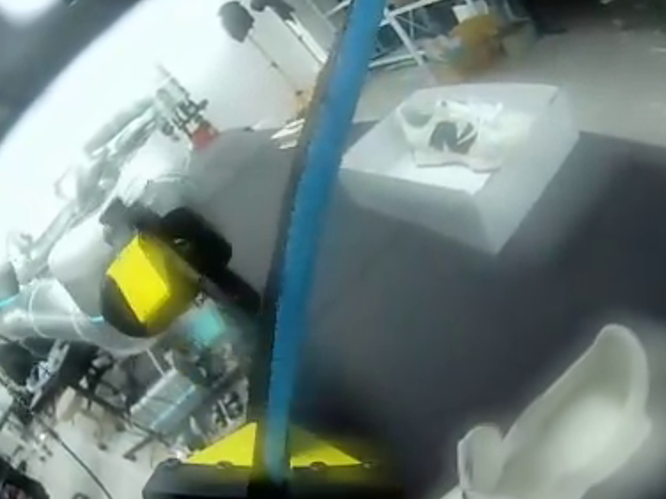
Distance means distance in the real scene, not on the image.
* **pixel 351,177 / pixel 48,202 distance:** 4.079 m
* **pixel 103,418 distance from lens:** 2.346 m
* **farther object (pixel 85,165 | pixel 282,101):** pixel 282,101
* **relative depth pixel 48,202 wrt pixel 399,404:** 2.861 m
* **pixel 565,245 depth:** 0.403 m
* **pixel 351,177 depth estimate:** 0.692 m
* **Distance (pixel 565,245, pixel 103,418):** 3.159 m
